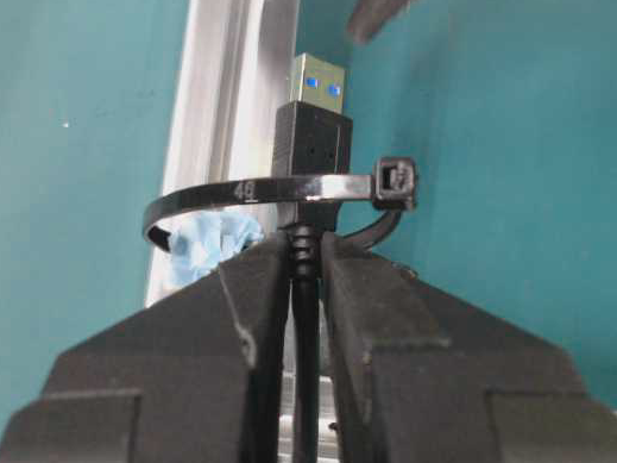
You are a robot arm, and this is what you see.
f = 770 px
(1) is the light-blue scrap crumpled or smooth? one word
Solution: crumpled
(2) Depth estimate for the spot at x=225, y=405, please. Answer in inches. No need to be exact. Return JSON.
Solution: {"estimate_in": 3}
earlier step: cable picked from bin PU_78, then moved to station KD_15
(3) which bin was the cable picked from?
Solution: the cable was picked from bin PU_78.
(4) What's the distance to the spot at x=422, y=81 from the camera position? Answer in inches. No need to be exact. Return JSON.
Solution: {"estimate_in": 10}
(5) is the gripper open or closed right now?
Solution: it's closed, with its fingers pinched around the black cable.
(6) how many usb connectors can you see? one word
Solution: one
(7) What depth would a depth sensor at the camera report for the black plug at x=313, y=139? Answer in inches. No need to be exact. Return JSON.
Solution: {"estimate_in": 6}
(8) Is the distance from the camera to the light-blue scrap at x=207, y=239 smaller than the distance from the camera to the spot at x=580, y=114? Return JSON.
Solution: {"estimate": true}
